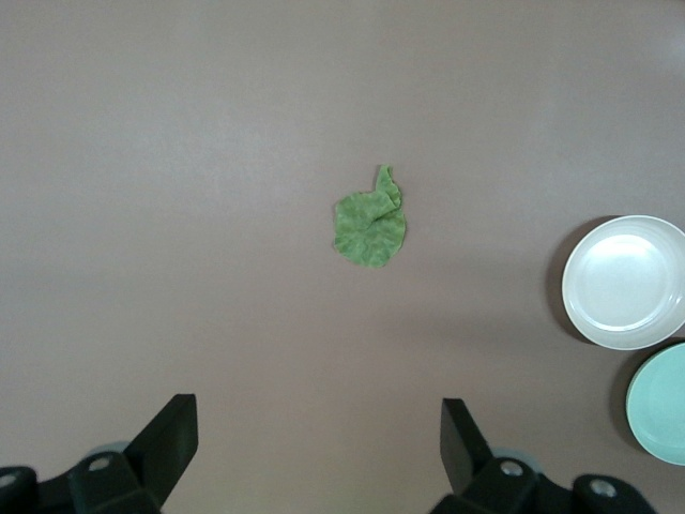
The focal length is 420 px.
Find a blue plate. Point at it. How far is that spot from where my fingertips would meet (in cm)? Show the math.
Where the fingertips would meet: at (319, 418), depth ≈ 16.4 cm
Blue plate: at (655, 402), depth ≈ 63.2 cm
Ahead = object depth - fingertip depth = 63.2 - 16.4 = 46.8 cm
Right of the fingertips ≈ 48.7 cm
Down from the fingertips ≈ 15.4 cm
Distance = √(ahead² + right² + down²) = √(46.8² + 48.7² + 15.4²) = 69.3 cm
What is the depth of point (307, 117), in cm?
59.8
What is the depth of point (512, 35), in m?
0.575
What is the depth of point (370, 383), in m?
0.653
